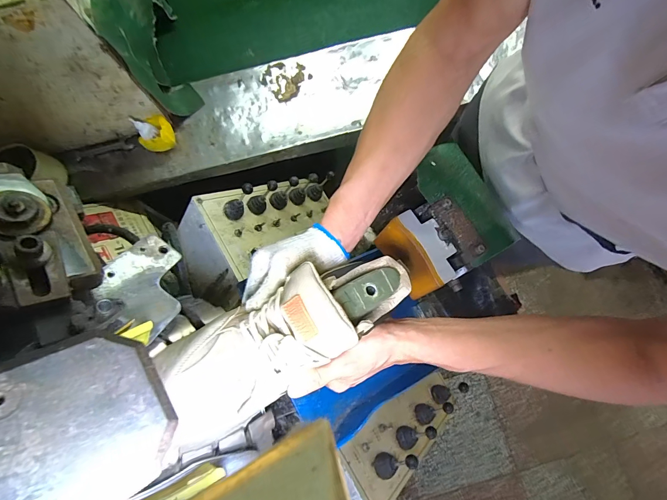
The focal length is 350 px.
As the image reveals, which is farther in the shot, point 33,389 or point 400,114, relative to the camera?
point 400,114

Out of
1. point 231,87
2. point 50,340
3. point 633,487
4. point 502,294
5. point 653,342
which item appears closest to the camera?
point 50,340

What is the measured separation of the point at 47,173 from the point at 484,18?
2.948 ft

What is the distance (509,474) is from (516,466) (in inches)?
1.55

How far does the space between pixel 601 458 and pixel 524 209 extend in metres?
1.374

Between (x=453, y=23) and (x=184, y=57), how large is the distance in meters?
0.814

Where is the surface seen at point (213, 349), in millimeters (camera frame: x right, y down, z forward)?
(-113, 94, 326)

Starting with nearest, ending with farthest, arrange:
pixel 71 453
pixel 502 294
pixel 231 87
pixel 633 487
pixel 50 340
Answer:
pixel 71 453
pixel 50 340
pixel 502 294
pixel 231 87
pixel 633 487

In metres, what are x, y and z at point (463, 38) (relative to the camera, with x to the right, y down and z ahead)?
(0.127, -0.208, 0.339)

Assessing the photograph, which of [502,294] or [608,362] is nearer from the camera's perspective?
[608,362]

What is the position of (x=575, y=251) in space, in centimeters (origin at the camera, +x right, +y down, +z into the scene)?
(35.9, 0.2, 51.3)

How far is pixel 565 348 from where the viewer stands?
0.342 meters

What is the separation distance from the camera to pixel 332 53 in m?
0.842

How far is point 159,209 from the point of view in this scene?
3.288 ft

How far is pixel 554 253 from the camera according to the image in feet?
1.817

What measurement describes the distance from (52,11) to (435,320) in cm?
69.0

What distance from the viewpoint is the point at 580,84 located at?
10.31 inches

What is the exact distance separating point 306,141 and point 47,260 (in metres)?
0.640

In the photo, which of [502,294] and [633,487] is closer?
[502,294]

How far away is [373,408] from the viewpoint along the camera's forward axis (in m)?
0.508

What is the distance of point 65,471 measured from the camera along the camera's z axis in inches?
3.43

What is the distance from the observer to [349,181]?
0.392 m

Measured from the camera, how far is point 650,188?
0.254 m
